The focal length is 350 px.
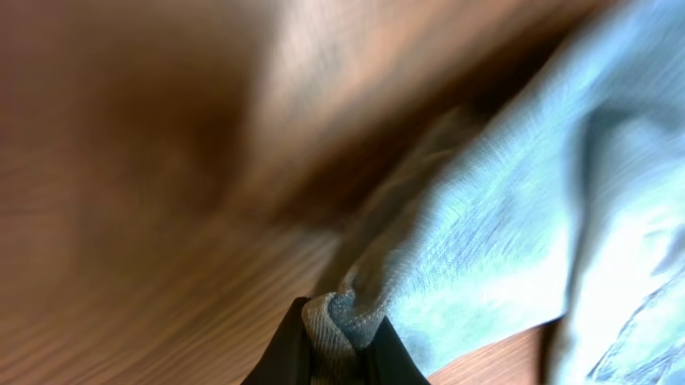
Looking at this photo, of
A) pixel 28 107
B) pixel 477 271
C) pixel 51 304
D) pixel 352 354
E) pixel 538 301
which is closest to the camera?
pixel 352 354

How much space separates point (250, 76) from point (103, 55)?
0.051 metres

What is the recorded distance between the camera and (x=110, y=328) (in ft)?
0.540

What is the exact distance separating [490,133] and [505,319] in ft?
0.425

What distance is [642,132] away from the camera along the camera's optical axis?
0.618 feet

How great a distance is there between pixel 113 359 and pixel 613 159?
0.285m

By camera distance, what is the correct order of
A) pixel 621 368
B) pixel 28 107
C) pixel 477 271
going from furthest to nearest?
pixel 621 368
pixel 477 271
pixel 28 107

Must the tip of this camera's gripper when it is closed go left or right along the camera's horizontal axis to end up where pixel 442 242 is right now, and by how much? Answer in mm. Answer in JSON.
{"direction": "right", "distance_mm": 54}

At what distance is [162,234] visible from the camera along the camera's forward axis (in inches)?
6.00

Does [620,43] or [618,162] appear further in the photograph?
[618,162]

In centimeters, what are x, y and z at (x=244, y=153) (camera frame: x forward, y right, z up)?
(14.7, -4.2, 1.7)

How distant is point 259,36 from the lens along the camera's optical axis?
0.131 meters

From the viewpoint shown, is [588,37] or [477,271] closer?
[588,37]

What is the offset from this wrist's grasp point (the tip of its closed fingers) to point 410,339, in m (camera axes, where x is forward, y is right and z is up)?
(0.116, 0.042, -0.055)

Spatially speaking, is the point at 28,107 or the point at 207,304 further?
the point at 207,304

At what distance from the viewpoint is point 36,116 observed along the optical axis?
0.125m

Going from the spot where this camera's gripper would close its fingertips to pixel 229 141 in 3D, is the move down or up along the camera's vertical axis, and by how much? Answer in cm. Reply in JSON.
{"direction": "up", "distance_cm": 5.5}

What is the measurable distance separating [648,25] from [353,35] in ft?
0.469

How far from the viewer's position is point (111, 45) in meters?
0.122

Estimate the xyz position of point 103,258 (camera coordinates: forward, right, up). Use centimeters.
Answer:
(15.0, -10.5, -2.8)

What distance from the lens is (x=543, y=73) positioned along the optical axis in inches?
6.33

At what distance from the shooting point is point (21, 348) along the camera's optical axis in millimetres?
158

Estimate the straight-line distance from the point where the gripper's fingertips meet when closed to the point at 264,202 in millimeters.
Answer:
77

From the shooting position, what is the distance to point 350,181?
16.3cm

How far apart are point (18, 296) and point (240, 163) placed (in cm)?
11.2

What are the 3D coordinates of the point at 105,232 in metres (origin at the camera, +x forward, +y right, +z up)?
(0.146, -0.101, -0.017)

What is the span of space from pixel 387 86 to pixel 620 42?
117mm
